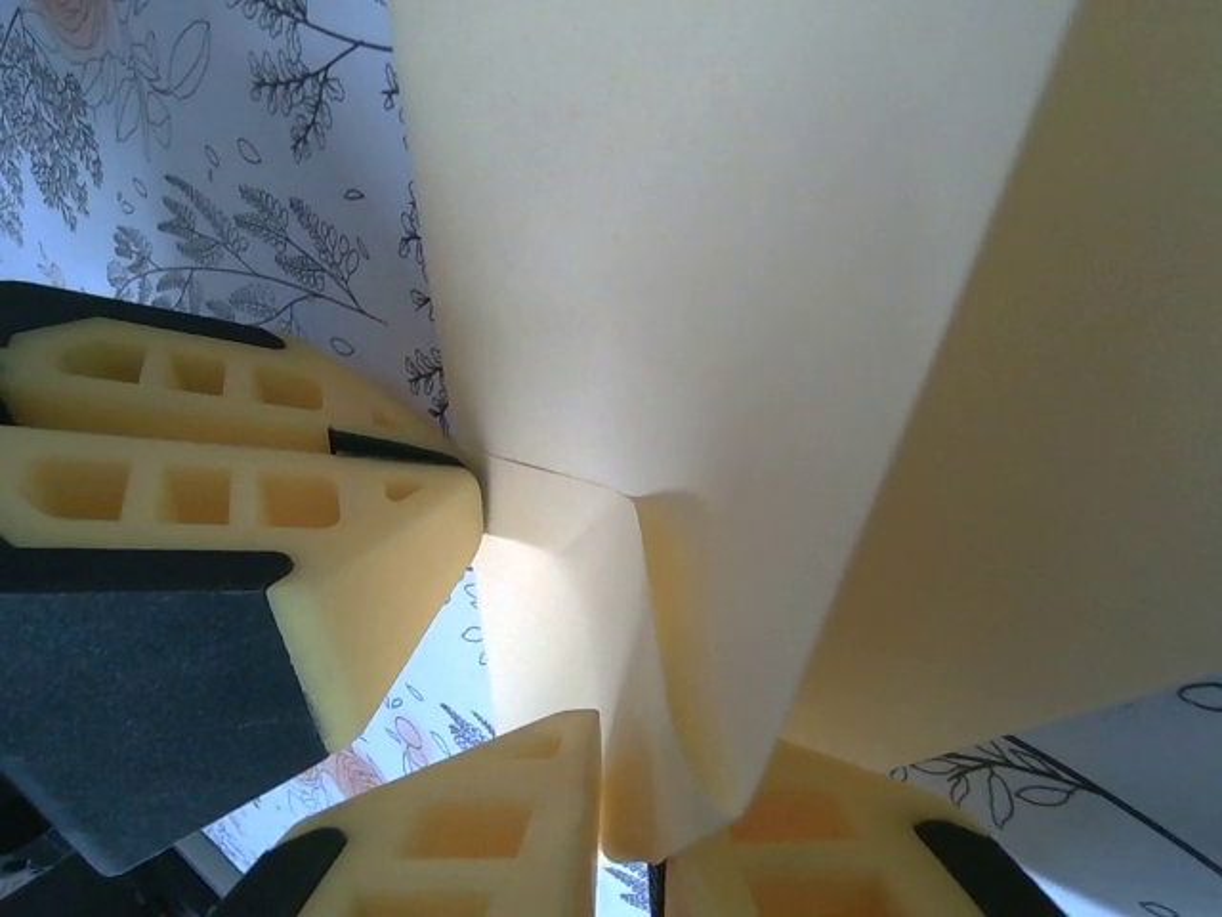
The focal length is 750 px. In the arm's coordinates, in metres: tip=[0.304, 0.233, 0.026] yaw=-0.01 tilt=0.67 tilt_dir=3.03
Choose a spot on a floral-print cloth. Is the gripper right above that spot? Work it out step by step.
Floral-print cloth: at (205, 157)
Going straight down, the gripper lands at: (663, 706)
Offset right in the image ≈ -0.107 m
Offset up in the image ≈ 0.071 m
Image right, in the arm's axes = (cos(yaw), sin(yaw)) = (cos(-0.01), sin(-0.01)) = (1.000, -0.010)
Image up, in the arm's axes = (-sin(yaw), cos(yaw)) = (0.010, 1.000)
Move = offset right · image right + offset up · image up = -0.107 · (1.000, -0.010) + 0.071 · (0.010, 1.000) = (-0.106, 0.072) m
New position = tip + move = (0.304, 0.233) + (-0.106, 0.072) = (0.198, 0.305) m
Length of the move = √((-0.106)² + 0.072²) = 0.128 m
Lined up (within 0.02 m)? 0.128 ≥ 0.02, so no
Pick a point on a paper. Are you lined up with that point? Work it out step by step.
Paper: at (707, 218)
Going straight down, the gripper lands at: (663, 706)
Offset right in the image ≈ 0.002 m
Offset up in the image ≈ 0.062 m
Image right, in the arm's axes = (cos(yaw), sin(yaw)) = (cos(-0.01), sin(-0.01)) = (1.000, -0.010)
Image up, in the arm's axes = (-sin(yaw), cos(yaw)) = (0.010, 1.000)
Move = offset right · image right + offset up · image up = 0.002 · (1.000, -0.010) + 0.062 · (0.010, 1.000) = (0.003, 0.062) m
New position = tip + move = (0.304, 0.233) + (0.003, 0.062) = (0.307, 0.295) m
Length of the move = √(0.003² + 0.062²) = 0.062 m
Lined up (within 0.02 m)? 0.062 ≥ 0.02, so no
